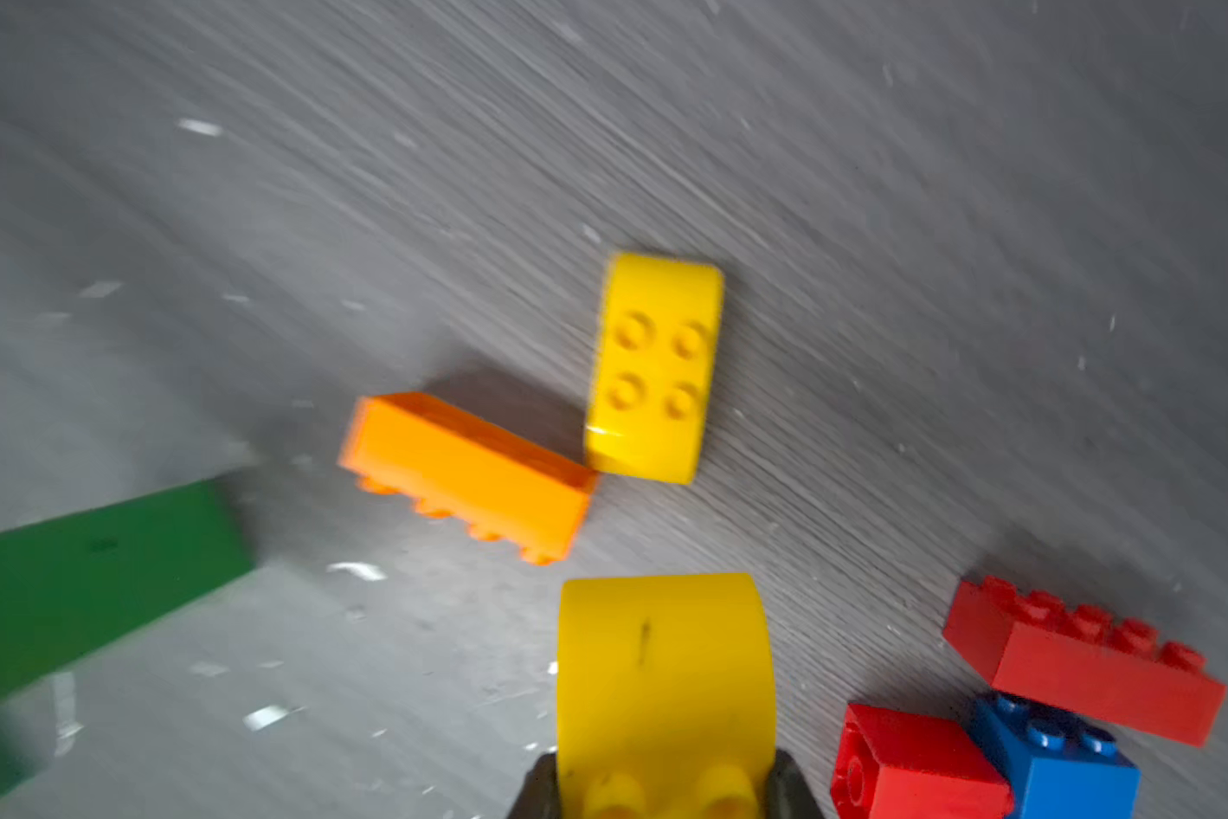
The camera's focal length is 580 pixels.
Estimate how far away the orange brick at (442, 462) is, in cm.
15.0
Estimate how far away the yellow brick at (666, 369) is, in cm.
15.8
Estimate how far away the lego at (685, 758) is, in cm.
8.3
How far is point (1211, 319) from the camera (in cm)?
17.8
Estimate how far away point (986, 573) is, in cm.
18.9
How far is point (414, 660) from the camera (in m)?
0.19
